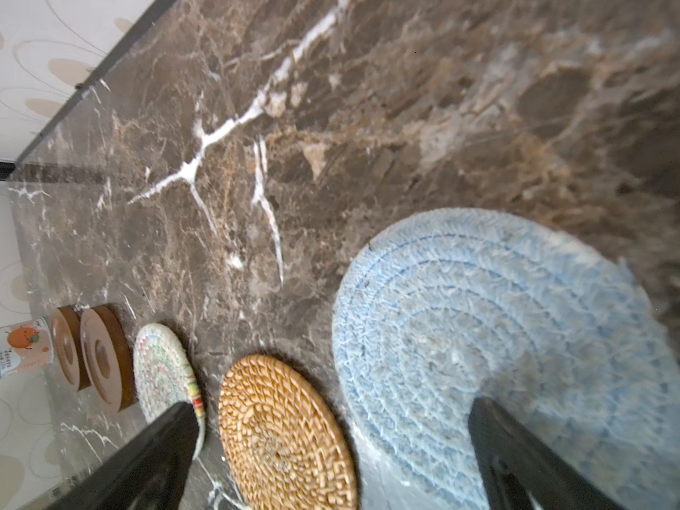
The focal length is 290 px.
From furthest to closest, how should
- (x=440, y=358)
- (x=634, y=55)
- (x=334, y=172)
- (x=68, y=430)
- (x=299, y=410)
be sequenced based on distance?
(x=68, y=430), (x=299, y=410), (x=334, y=172), (x=440, y=358), (x=634, y=55)

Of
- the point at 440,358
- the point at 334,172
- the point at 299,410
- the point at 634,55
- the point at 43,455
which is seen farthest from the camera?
the point at 43,455

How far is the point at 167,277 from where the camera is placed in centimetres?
21.8

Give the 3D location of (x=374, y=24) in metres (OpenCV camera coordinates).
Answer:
(0.013, -0.080, 0.107)

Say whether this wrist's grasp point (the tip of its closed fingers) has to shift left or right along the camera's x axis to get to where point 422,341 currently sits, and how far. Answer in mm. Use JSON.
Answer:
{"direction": "right", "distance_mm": 33}

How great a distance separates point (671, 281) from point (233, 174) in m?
0.18

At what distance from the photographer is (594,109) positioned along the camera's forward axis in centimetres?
7.7

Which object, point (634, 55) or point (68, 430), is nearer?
point (634, 55)

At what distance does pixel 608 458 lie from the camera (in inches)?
3.20

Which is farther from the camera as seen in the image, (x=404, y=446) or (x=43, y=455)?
(x=43, y=455)

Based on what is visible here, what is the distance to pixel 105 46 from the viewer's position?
0.26 meters

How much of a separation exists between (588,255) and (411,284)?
0.05m

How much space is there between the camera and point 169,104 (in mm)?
188

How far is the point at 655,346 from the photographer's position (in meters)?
0.07

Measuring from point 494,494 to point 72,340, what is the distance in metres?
0.47

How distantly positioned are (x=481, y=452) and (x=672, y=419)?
0.05 m

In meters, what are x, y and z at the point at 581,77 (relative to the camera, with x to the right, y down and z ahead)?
(0.065, -0.045, 0.078)

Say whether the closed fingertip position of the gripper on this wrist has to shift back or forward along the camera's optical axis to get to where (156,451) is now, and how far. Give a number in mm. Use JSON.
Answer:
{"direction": "back", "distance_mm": 21}

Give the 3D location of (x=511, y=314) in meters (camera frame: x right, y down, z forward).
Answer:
(0.052, 0.017, 0.088)

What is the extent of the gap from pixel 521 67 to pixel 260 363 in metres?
0.17

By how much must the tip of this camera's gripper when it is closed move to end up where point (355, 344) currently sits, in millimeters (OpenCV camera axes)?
(10, -15, 27)

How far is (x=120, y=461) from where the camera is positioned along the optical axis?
67 millimetres

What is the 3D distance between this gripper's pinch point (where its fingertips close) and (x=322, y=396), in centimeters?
5.4

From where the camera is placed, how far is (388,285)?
0.360 ft

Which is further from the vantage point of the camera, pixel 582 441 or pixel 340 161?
pixel 340 161

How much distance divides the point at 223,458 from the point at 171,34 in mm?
271

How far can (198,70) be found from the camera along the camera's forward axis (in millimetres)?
166
